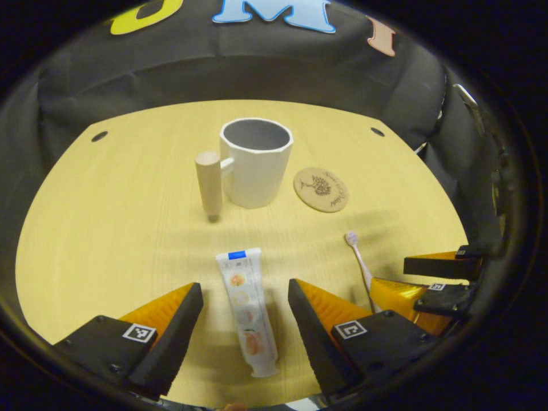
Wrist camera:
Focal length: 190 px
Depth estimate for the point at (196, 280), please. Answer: About 17.5 centimeters from the camera.
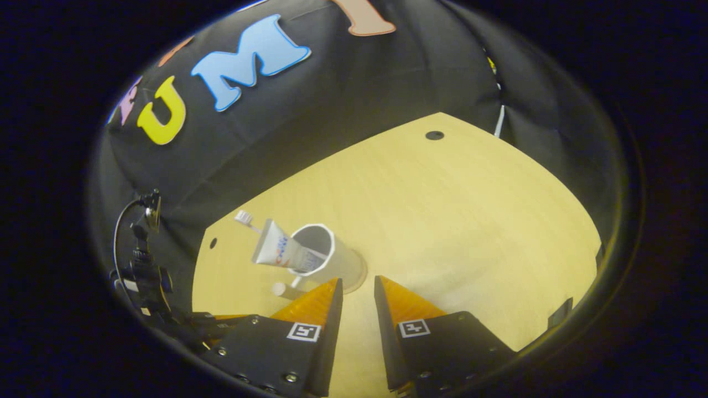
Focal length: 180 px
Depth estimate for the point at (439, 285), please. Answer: About 18.7 centimeters from the camera.
